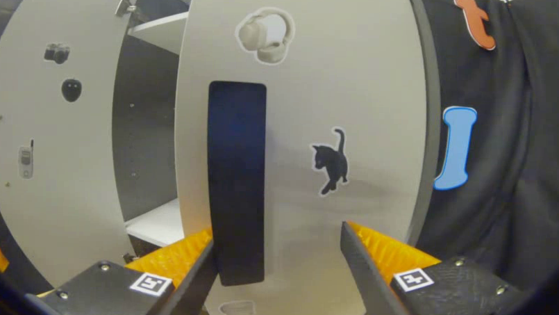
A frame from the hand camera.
| excess range of the spot at pixel x=117, y=87 relative to the spot at pixel x=220, y=0 | 0.189m |
| greater camera distance (the spot at pixel x=429, y=33, the spot at pixel x=117, y=215) | the spot at pixel x=117, y=215 |
| dist the spot at pixel x=117, y=215 to the spot at pixel x=429, y=33 | 0.604m |
| the spot at pixel x=177, y=22 distance from viewpoint | 0.301m |
| the spot at pixel x=128, y=243 z distance from camera | 0.359m |
